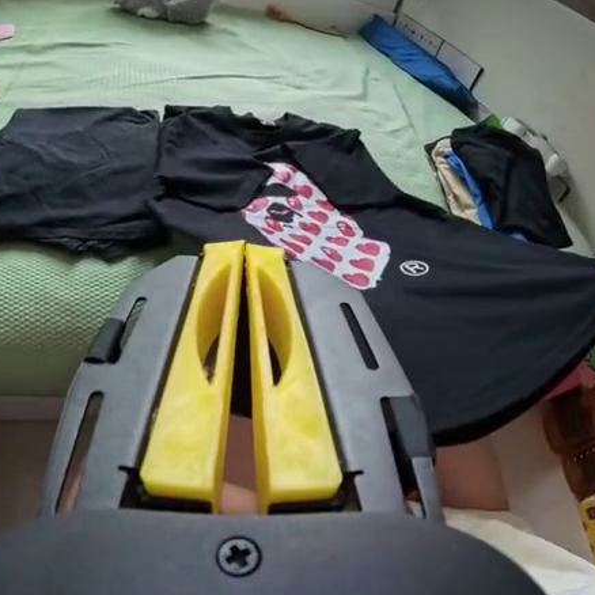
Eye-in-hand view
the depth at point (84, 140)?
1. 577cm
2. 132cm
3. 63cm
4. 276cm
3. 63cm
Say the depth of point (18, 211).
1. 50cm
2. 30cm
1. 50cm
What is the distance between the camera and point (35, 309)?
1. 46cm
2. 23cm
1. 46cm
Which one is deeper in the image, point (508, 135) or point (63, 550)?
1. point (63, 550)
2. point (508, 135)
2. point (508, 135)
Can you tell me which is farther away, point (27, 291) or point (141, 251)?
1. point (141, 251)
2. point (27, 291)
1. point (141, 251)
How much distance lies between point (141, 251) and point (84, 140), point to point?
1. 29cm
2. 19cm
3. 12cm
1. 29cm
